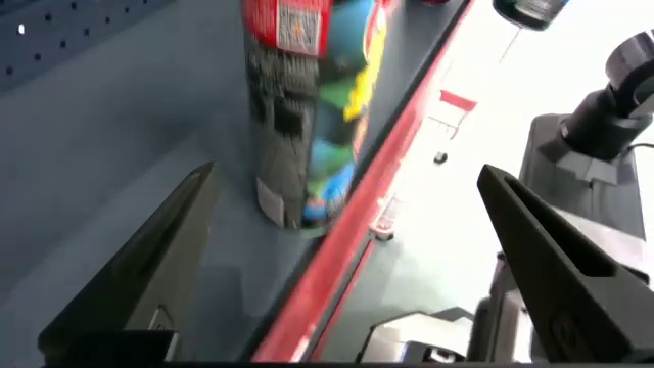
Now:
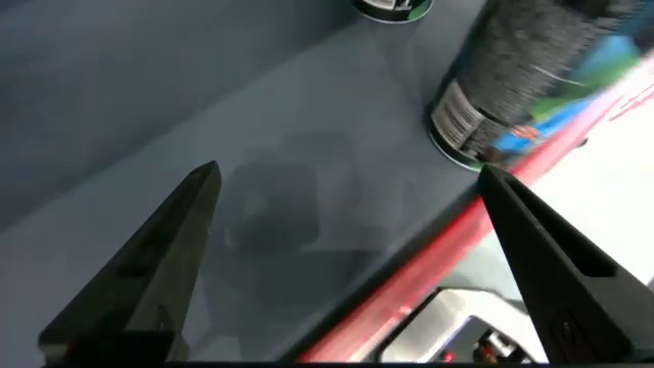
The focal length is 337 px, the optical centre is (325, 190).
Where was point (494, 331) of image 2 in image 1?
[433, 348]
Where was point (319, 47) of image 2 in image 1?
[155, 167]
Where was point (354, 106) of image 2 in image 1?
hidden
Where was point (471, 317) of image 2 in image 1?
[409, 342]
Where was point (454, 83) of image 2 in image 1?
[257, 178]
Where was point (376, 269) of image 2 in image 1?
[239, 349]
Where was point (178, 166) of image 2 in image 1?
[23, 321]
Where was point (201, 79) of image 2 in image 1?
[40, 226]
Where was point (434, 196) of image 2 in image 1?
[277, 268]
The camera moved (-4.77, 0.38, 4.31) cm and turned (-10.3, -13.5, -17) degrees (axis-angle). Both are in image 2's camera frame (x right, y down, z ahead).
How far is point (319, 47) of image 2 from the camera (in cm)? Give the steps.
Same point in image 1: (155, 167)
Lens distortion: small
With the camera's turn undone = (155, 167) rotated by (10.3, 13.5, 17) degrees = (262, 74)
Disparity in x = 262 − 319 = -57 px
Pixels from centre = 262 − 325 = -63 px
Depth = (focal length × move right − pixels from centre × move ahead) / disparity = (337 × (-4.77) − (-63) × 4.31) / (-57) = (-1607.49 − (-271.53)) / (-57) = -1335.96 / (-57) = 23.4 cm
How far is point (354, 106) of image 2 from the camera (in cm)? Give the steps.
Same point in image 1: hidden, so can't triangulate
Depth by eye ≈ 21.0 cm
